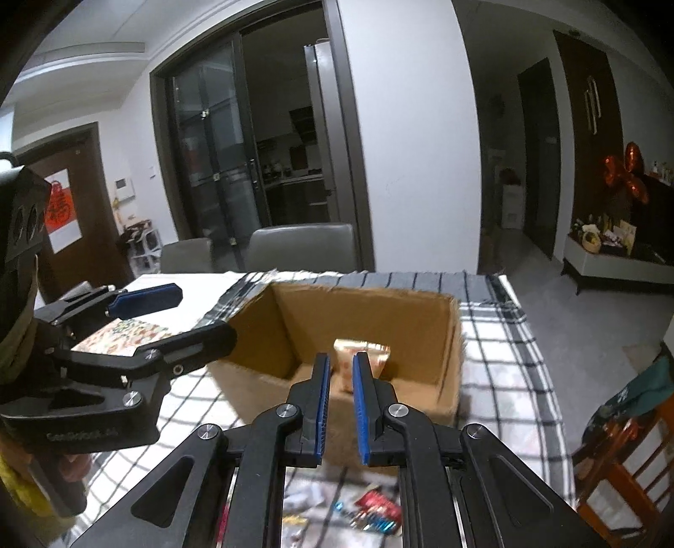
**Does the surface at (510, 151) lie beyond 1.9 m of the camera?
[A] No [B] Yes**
B

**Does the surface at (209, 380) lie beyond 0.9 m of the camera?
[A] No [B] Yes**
A

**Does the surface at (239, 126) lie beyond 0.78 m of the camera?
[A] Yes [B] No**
A

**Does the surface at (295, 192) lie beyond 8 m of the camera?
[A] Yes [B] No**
B

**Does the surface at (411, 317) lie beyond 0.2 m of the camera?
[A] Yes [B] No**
A

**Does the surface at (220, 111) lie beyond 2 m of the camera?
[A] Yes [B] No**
B

